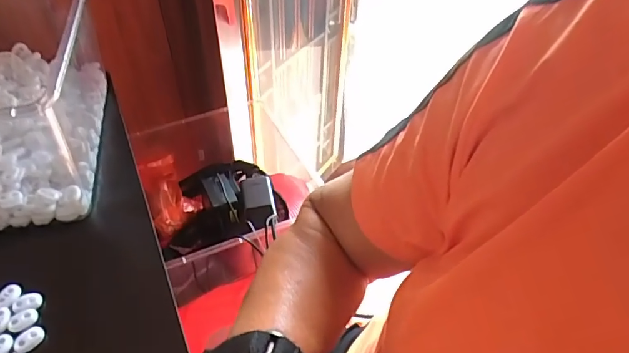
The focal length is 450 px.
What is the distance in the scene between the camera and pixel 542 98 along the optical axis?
0.675 ft

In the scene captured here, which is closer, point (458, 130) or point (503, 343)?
point (503, 343)

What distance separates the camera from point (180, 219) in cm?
76.8

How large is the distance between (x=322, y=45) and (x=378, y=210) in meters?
0.821

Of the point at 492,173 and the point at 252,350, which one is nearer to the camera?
the point at 492,173

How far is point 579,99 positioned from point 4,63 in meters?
0.571

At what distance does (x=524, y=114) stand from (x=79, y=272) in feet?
1.205

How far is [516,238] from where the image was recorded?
204 millimetres

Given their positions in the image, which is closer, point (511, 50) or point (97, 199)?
point (511, 50)

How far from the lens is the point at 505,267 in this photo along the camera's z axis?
0.674 ft

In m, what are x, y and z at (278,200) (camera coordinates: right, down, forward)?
(-0.068, 0.045, 0.817)

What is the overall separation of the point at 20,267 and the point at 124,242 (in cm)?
9.0

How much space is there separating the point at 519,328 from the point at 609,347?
0.033 m

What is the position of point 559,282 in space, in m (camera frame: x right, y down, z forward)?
(0.101, 0.045, 0.190)

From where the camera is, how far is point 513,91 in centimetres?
21.6

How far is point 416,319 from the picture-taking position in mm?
238

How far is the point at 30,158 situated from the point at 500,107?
16.27 inches

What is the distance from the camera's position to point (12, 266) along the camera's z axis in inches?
14.67

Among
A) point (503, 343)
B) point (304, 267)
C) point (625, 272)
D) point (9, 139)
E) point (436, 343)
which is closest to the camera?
point (625, 272)

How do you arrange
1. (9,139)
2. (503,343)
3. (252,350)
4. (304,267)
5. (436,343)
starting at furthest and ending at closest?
(9,139) → (304,267) → (252,350) → (436,343) → (503,343)

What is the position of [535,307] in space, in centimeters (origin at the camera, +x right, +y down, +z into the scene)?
(9.4, 5.7, 19.5)

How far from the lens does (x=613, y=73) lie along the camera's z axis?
0.620 ft

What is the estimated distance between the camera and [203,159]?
904 millimetres
